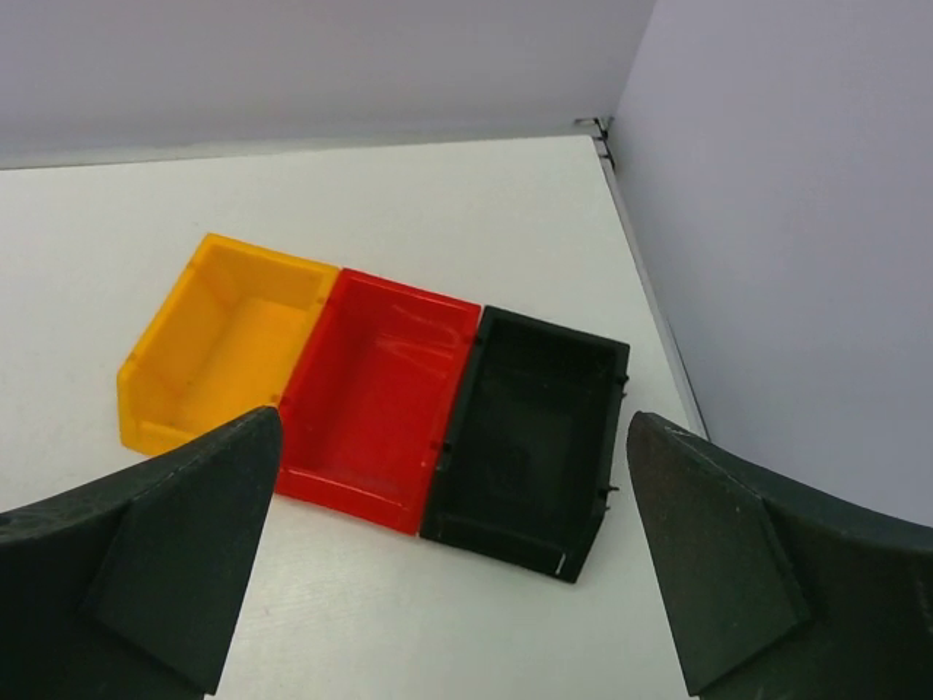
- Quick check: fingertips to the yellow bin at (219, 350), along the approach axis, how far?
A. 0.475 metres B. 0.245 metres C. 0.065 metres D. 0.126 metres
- B
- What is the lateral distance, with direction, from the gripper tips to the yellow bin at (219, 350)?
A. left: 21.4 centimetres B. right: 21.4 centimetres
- A
